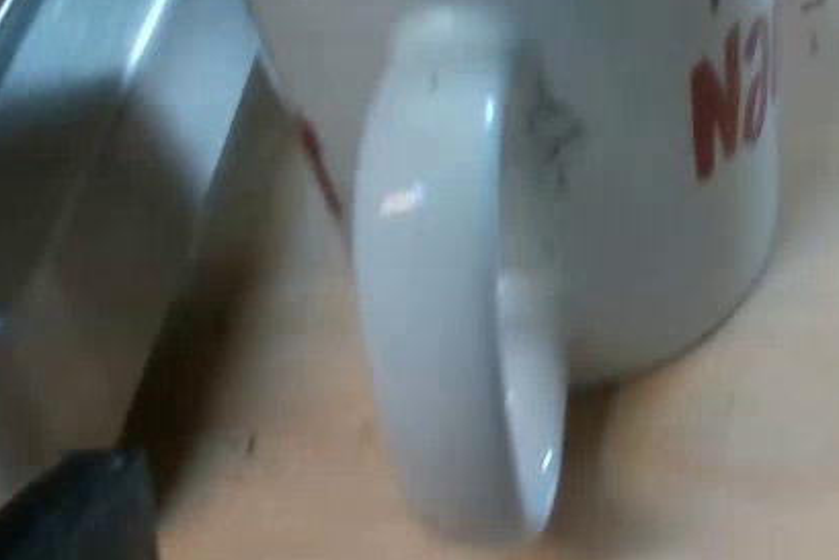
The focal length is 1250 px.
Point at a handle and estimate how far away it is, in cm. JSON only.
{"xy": [452, 208], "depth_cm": 13.9}
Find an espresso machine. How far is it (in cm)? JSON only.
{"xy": [56, 74], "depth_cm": 20.5}
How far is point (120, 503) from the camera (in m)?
0.104
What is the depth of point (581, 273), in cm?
19.0
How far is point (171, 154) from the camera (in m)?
0.216
